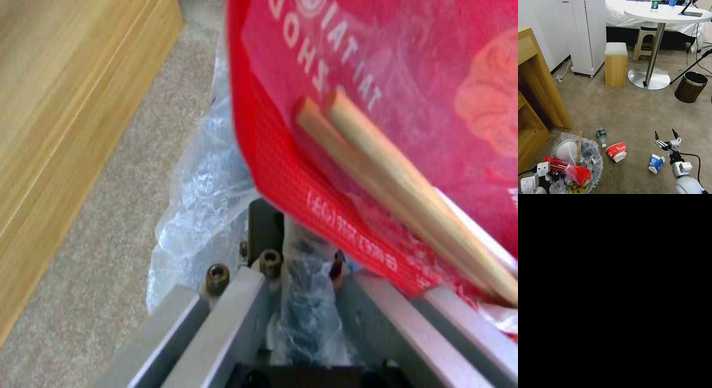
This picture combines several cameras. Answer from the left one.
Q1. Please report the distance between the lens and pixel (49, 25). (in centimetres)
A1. 42.0 centimetres from the camera.

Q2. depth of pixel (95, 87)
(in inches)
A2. 15.4 inches from the camera.

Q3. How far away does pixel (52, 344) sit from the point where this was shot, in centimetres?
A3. 36.2 centimetres.

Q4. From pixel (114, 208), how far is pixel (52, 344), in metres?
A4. Looks like 0.164 metres.

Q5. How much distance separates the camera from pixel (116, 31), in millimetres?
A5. Pixel (116, 31) sits about 418 millimetres away.

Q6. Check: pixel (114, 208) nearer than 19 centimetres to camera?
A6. no

